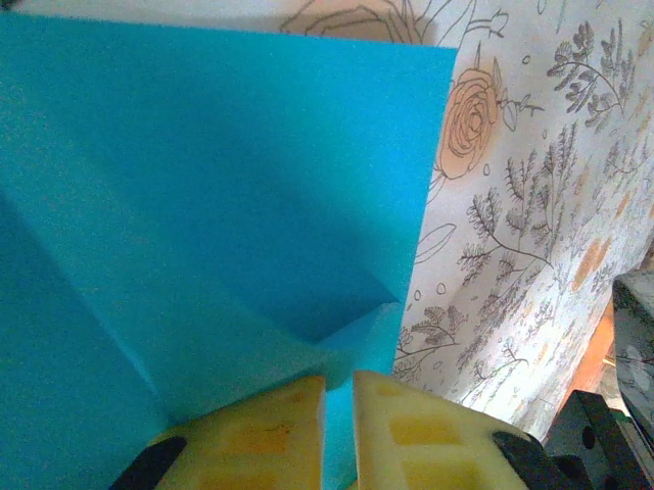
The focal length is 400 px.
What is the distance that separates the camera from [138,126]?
4.7 cm

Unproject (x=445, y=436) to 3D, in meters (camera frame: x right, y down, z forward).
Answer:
(0.019, 0.032, 0.067)

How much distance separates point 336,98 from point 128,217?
3.6 cm

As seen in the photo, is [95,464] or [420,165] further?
[420,165]

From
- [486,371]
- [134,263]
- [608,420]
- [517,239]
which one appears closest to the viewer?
[134,263]

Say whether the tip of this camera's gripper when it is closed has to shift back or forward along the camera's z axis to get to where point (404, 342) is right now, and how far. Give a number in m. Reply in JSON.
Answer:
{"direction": "forward", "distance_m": 0.023}

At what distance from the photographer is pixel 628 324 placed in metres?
0.087

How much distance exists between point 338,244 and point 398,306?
32 mm

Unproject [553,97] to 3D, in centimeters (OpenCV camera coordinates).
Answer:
(7.1, -4.7, 12.6)

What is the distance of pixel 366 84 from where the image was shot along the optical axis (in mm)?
67

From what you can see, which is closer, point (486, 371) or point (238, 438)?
point (238, 438)

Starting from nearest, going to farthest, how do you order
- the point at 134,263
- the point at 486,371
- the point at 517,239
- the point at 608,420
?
1. the point at 134,263
2. the point at 608,420
3. the point at 517,239
4. the point at 486,371

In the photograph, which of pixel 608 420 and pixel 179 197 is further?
pixel 608 420

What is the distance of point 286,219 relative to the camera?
68mm

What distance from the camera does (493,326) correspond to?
0.559 ft

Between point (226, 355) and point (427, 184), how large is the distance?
0.183ft

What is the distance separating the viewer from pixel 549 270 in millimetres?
202

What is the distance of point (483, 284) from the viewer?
14.4cm

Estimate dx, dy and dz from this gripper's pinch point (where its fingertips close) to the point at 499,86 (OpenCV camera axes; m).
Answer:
(0.041, -0.075, 0.007)

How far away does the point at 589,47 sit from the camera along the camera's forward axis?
5.18 inches

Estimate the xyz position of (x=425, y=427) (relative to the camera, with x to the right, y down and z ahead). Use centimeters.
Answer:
(1.7, 3.3, 7.1)

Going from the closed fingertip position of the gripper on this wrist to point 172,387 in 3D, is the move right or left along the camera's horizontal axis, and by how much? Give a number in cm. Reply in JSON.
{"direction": "left", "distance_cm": 2.8}

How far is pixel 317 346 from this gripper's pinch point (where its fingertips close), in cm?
1.4

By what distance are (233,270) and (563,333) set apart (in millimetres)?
316

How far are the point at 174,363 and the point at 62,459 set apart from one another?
2.0cm

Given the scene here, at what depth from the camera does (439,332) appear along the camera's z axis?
0.132 metres
